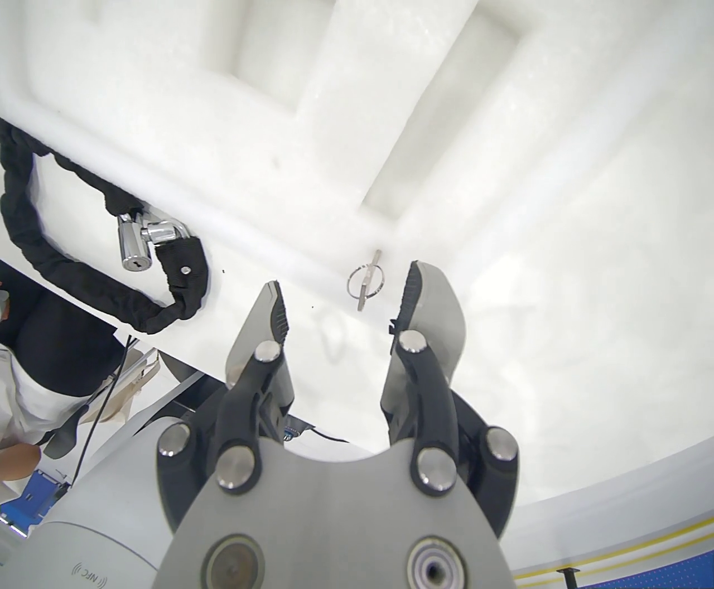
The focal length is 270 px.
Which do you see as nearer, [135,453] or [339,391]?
[339,391]

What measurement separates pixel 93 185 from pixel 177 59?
0.138 meters

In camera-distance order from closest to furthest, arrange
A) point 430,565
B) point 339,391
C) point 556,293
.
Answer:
point 430,565 < point 556,293 < point 339,391

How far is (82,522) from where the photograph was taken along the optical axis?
0.281 meters

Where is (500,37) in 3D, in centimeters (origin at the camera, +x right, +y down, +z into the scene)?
(6.1, -9.4, 9.2)

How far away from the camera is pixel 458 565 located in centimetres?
4.6

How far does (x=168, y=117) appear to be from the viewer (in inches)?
5.28

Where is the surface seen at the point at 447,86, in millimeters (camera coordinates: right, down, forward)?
(44, -82, 105)

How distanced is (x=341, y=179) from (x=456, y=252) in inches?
2.85

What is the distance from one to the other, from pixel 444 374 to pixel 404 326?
0.021 m

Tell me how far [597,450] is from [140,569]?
52.5 cm

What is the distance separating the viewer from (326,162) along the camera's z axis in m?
0.131

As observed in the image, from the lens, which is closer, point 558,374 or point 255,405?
point 255,405

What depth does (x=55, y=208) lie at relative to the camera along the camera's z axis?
9.38 inches

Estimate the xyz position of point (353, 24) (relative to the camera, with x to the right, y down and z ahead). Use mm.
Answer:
(5, -106, 102)

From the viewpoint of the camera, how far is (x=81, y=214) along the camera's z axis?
0.769 ft

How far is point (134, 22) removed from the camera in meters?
0.113

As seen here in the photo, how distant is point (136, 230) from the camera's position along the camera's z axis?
199 millimetres

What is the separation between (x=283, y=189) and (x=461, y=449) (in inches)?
5.33

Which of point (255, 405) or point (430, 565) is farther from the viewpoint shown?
point (255, 405)

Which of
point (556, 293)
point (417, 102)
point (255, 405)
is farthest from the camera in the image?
point (556, 293)

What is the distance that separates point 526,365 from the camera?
0.709 feet

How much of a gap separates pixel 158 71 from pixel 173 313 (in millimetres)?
193
